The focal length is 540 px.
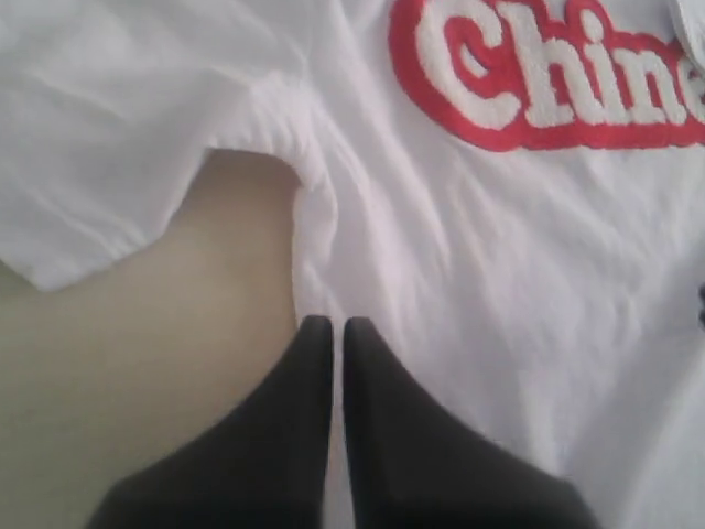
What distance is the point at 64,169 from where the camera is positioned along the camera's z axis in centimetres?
16.6

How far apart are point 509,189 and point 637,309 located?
8.5cm

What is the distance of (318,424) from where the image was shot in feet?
0.242

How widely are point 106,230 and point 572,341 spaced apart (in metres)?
0.192

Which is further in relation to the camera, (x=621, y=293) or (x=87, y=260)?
(x=621, y=293)

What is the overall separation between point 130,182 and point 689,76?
0.320 meters

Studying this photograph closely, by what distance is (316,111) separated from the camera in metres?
0.209

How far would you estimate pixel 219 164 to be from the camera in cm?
18.8

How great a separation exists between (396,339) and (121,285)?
0.096 m

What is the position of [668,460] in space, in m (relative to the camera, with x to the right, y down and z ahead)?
(0.141, 0.098, 0.243)

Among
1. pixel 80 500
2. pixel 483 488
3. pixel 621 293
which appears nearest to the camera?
pixel 483 488

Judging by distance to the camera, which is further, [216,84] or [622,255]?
[622,255]

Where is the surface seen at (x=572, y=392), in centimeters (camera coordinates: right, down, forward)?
(9.4, 6.5, 23.2)

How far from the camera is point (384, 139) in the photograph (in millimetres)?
220

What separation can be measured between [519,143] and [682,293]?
11.2cm

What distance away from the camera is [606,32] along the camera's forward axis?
299mm

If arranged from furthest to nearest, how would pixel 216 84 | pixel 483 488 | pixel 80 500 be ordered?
pixel 216 84, pixel 80 500, pixel 483 488

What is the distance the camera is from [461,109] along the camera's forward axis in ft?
0.787

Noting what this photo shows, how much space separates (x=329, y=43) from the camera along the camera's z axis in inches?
8.58

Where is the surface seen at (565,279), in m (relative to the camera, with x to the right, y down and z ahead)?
(0.097, 0.018, 0.246)

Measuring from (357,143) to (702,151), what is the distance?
22.1cm

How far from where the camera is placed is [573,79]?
276 millimetres
